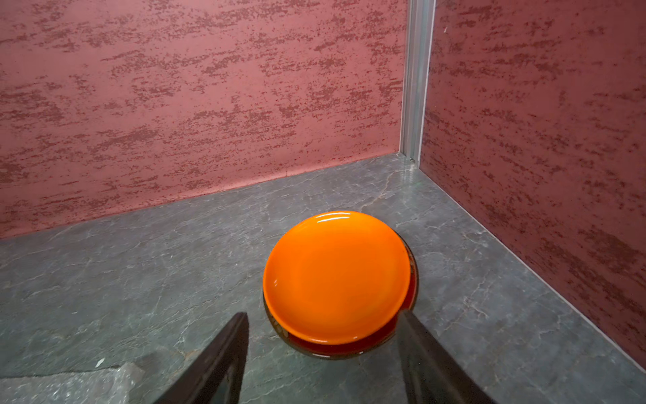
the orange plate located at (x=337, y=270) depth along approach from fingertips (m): 0.13
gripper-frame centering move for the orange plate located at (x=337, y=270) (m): 0.02 to the right / 0.09 down
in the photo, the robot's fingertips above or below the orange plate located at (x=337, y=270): below
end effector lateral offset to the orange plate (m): 0.02 to the right
